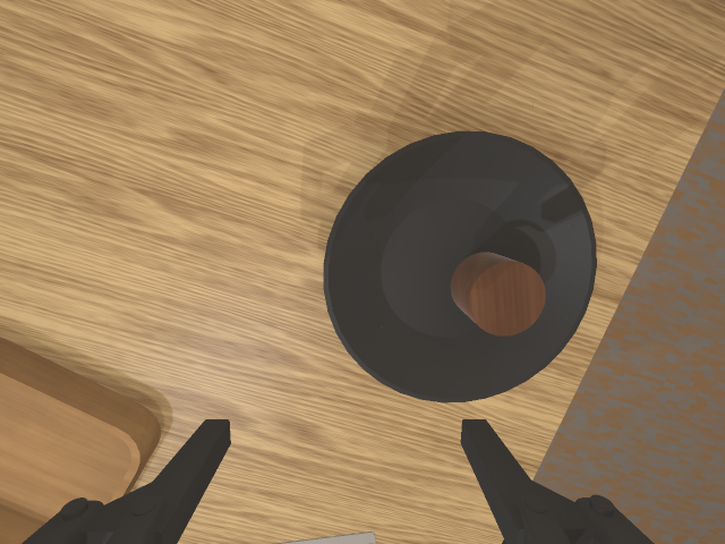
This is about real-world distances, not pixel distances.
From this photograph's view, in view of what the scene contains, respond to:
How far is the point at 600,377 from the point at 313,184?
1378 millimetres

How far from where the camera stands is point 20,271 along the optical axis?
0.209 m

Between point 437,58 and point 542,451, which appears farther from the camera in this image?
point 542,451

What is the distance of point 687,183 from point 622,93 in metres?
1.236

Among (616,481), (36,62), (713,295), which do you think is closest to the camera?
(36,62)

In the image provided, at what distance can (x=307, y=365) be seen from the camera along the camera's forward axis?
9.06 inches

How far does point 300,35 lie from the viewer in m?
0.191

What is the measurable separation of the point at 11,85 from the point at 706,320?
170.2 centimetres

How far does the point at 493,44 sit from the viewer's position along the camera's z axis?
19.6cm

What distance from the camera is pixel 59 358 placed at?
0.221 metres

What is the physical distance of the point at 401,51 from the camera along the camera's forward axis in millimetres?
195

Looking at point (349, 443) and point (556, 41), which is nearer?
point (556, 41)

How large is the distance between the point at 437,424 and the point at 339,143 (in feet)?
0.654

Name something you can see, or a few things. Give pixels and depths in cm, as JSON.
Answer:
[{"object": "plate", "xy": [421, 251], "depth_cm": 21.4}, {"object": "cylinder", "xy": [499, 292], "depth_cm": 18.6}, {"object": "tray", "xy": [61, 442], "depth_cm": 22.9}]

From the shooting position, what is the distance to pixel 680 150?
0.699ft

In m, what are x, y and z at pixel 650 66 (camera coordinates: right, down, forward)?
(0.169, -0.121, 0.203)

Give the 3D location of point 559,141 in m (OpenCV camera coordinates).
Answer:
(0.119, -0.079, 0.209)

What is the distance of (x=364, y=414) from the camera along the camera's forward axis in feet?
0.785
